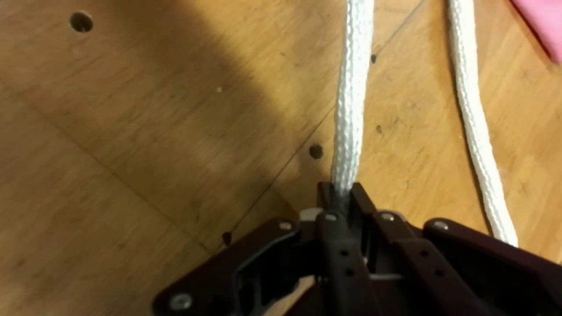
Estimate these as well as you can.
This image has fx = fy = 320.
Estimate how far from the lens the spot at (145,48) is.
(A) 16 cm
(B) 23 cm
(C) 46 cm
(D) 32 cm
(A)
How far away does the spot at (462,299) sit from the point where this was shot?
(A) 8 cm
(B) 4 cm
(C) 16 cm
(A)
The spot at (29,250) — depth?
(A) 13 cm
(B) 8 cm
(A)
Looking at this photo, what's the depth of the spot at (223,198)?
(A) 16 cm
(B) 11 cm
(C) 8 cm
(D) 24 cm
(A)
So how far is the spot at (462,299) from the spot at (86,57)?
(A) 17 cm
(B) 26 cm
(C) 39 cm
(A)
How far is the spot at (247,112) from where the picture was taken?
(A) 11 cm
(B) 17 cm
(B)
